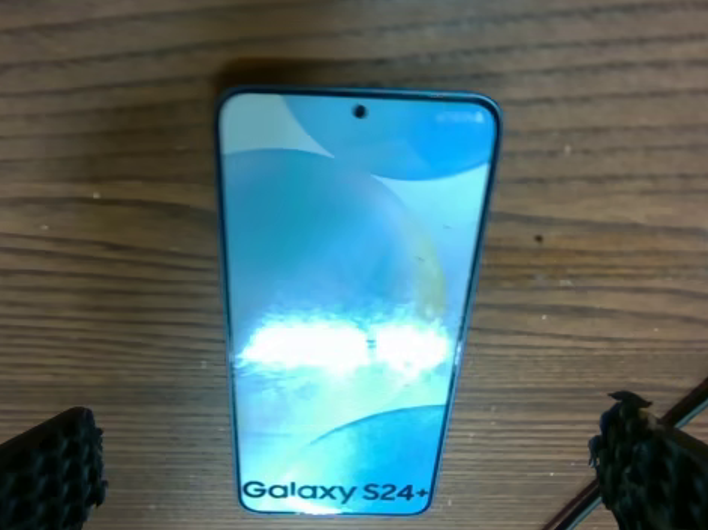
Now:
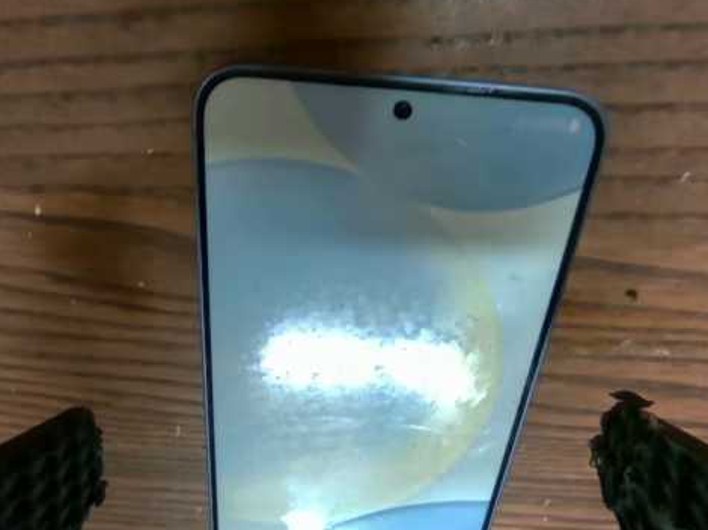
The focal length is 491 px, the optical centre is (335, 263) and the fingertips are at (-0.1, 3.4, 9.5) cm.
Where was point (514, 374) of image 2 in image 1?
[454, 303]
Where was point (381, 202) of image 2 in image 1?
[349, 178]
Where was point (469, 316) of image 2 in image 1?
[417, 259]
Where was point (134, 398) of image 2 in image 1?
[169, 339]
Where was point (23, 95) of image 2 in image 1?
[86, 111]
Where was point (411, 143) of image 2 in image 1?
[368, 135]
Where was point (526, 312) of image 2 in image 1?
[458, 253]
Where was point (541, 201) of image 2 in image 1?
[461, 170]
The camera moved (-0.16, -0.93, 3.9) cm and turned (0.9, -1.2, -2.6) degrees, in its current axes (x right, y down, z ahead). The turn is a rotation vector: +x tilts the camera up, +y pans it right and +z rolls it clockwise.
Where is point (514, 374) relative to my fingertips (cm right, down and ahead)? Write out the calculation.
In image 1: (454, 303)
Lens distortion: small
Without the rotation = (454, 303) rotated by (-0.9, 1.2, 2.6) degrees = (463, 317)
Disparity in y = 317 - 374 = -57 px
Pixels from centre = 317 - 263 = 54 px
Depth = (focal length · move down - pixels from centre · move ahead) / disparity = (491 · (-0.93) - 54 · 3.9) / (-57) = (-456.63 - 210.6) / (-57) = -667.23 / (-57) = 11.7 cm
Right of the camera = (x - centre x) · depth / focal length = (514 - 335) · 11.7 / 491 = 4.3 cm
Down from the camera = (y - centre y) · depth / focal length = (374 - 263) · 11.7 / 491 = 2.6 cm
Offset = (right, down, depth) - fingertips = (4.3, 2.6, 11.7) - (-0.1, 3.4, 9.5) = (4.4, -0.8, 2.2) cm
Would the fingertips close on that exact spot? no
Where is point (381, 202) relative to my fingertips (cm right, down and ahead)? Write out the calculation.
In image 1: (349, 178)
Lens distortion: small, but there's too little parallax to triangulate reliably
Depth ≈ 9.6 cm
Right of the camera = (x - centre x) · depth / focal length = (381 - 335) · 9.6 / 491 = 0.9 cm
Down from the camera = (y - centre y) · depth / focal length = (202 - 263) · 9.6 / 491 = -1.2 cm
Offset = (right, down, depth) - fingertips = (0.9, -1.2, 9.6) - (-0.1, 3.4, 9.5) = (1.0, -4.6, 0.1) cm
Would the fingertips close on that exact spot? no
